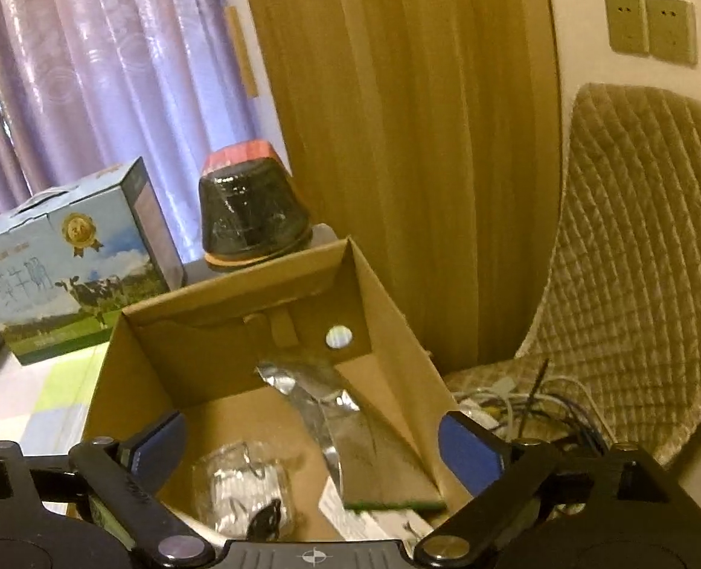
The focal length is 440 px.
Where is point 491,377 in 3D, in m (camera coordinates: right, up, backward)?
(0.262, -0.169, -0.800)

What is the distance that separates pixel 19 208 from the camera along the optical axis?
50.4 centimetres

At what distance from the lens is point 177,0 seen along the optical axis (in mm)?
1098

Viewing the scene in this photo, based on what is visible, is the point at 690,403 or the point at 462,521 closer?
the point at 462,521

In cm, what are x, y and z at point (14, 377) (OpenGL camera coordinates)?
(-48.4, -13.0, -51.2)

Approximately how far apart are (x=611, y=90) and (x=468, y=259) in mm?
417

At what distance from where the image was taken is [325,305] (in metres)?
0.402

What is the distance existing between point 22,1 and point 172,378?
1440 mm

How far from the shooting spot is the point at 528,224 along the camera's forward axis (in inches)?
32.91

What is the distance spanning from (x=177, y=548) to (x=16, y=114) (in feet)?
5.270

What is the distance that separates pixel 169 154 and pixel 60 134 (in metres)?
0.394

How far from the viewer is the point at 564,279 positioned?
0.740m

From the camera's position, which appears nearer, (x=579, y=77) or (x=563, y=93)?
(x=579, y=77)

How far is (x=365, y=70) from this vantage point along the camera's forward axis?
2.037 ft

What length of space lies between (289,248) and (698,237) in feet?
1.648

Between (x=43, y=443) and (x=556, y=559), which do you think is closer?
(x=556, y=559)

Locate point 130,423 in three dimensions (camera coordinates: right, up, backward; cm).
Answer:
(-16.4, -10.4, -30.0)

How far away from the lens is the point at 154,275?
517mm

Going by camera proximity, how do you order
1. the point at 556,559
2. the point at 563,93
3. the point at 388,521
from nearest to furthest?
the point at 556,559 → the point at 388,521 → the point at 563,93

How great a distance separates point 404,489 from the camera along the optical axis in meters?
0.281

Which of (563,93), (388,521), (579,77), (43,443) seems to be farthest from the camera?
(563,93)

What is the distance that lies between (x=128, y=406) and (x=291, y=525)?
6.04 inches

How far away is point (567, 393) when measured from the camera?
729 millimetres
